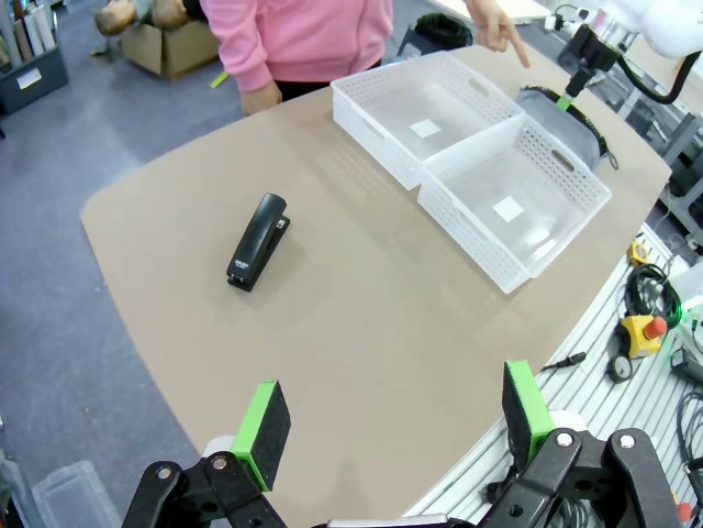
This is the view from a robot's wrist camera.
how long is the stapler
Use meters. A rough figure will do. Roughly 0.12 m
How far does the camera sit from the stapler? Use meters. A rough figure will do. Roughly 0.46 m
